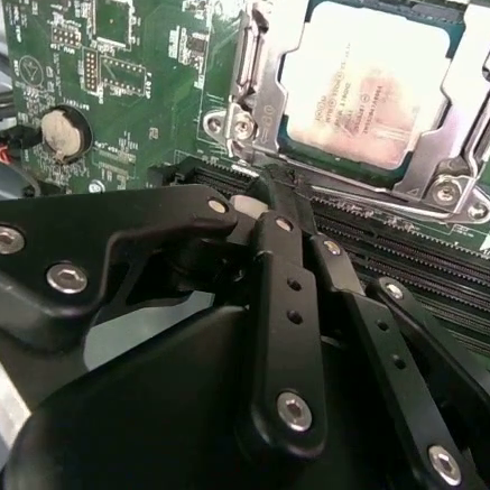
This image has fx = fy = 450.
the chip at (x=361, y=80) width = 4.9cm.
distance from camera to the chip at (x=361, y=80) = 13.0cm.
